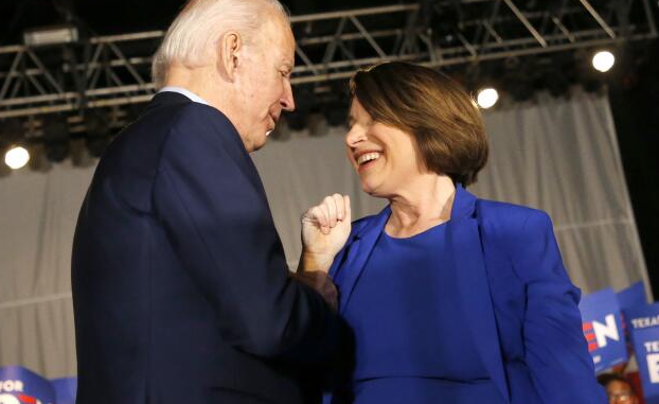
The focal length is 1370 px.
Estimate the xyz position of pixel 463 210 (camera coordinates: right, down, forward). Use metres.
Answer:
(0.22, 0.01, 2.22)

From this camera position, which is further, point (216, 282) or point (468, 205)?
point (468, 205)

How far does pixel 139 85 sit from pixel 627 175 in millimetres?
3758

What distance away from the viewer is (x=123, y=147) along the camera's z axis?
2.01 metres

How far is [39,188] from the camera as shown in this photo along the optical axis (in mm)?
9604

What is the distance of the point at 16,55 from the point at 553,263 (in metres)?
6.99

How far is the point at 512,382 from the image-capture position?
2.08m

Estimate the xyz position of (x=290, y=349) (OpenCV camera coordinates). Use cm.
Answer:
(-5, 20, 189)

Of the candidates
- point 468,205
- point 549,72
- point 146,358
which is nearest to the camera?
point 146,358

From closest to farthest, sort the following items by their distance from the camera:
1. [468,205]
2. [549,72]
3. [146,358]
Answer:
1. [146,358]
2. [468,205]
3. [549,72]

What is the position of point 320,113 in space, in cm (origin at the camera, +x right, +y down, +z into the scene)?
(-6, -62, 975)

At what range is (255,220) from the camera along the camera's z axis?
1912 mm

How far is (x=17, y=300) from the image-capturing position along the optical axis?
939 centimetres

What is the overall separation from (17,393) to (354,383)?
510 centimetres

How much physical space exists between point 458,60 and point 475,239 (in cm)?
691

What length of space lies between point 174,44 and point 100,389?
22.5 inches

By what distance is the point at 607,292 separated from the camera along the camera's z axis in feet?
23.9

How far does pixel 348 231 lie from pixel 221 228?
15.7 inches

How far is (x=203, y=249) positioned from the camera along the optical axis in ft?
6.17

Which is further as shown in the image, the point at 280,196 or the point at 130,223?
the point at 280,196

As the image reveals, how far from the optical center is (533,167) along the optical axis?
984 cm

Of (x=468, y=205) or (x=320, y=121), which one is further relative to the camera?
(x=320, y=121)

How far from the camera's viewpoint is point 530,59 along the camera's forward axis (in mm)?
9375
